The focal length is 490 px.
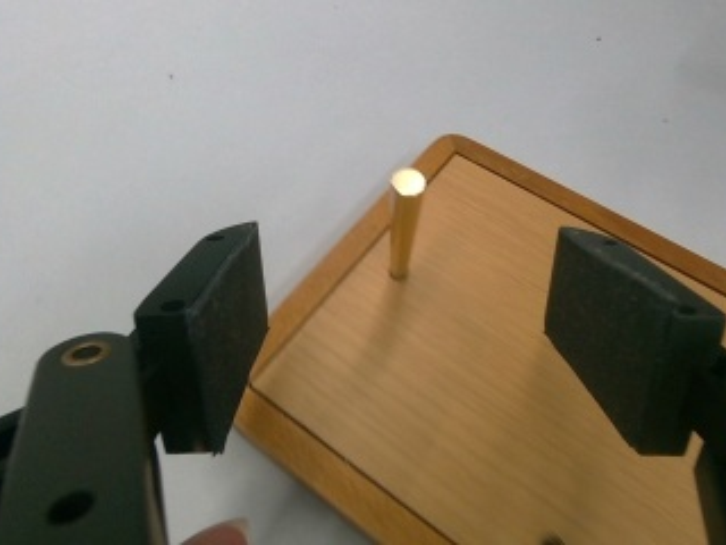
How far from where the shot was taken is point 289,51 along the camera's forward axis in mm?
230

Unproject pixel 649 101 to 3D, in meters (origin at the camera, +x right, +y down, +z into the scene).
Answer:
(0.132, -0.079, 0.222)

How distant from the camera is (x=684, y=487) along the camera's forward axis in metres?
0.113

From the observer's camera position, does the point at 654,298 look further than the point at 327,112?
No

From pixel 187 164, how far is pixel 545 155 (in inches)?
5.61

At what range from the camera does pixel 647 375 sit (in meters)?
0.068

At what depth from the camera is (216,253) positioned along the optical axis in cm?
8.6

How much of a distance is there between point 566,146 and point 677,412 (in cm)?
15.9

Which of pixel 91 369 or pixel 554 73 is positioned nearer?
pixel 91 369

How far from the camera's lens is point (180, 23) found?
0.238 metres

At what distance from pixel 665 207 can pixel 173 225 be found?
0.606 ft

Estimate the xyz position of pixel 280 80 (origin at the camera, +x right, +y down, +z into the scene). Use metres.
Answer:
(-0.036, -0.085, 0.218)

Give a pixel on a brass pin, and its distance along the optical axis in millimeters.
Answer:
(404, 221), 128 millimeters

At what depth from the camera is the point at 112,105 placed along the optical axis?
205 millimetres

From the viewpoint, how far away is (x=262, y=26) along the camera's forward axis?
23.9 cm

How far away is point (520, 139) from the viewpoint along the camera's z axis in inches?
8.05

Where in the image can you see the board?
[507,375]

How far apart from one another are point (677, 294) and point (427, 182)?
10.2 cm

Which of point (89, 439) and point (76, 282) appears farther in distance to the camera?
point (76, 282)
